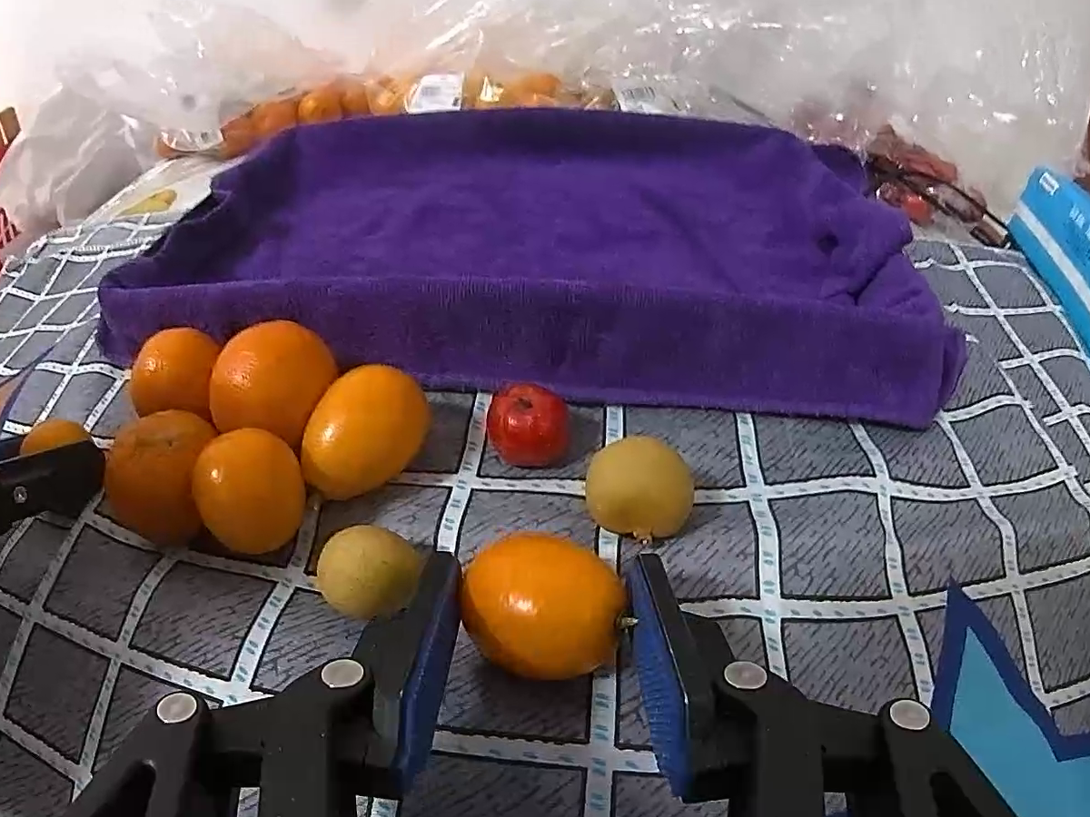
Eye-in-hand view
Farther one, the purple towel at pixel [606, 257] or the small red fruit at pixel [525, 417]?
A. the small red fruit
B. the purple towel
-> B. the purple towel
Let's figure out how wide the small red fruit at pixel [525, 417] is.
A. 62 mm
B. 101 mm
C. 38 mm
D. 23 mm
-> D. 23 mm
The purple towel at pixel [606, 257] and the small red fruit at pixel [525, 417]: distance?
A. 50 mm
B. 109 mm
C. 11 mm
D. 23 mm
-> B. 109 mm
